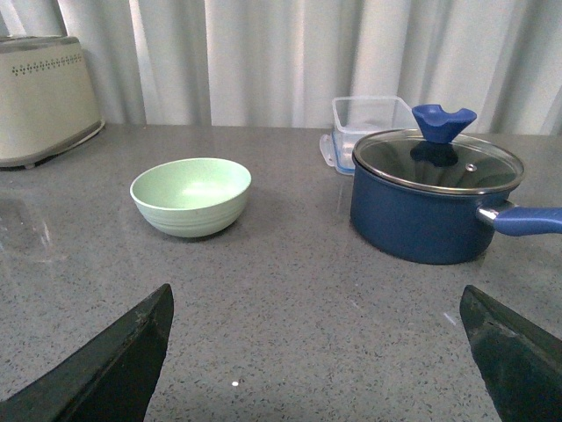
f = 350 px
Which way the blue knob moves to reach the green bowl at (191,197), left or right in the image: left.
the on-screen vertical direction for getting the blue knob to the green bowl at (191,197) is down
